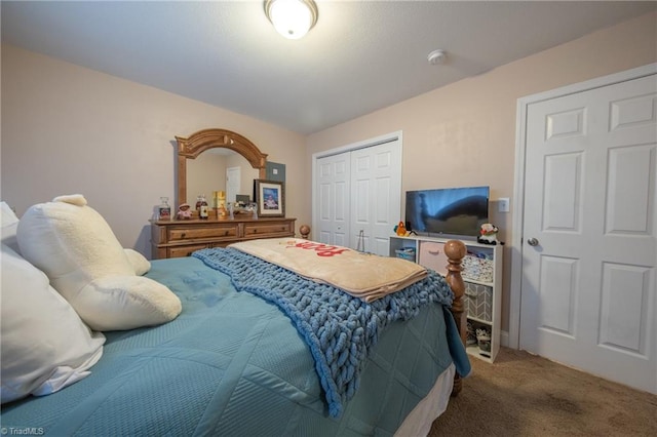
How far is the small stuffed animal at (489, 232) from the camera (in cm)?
193.5
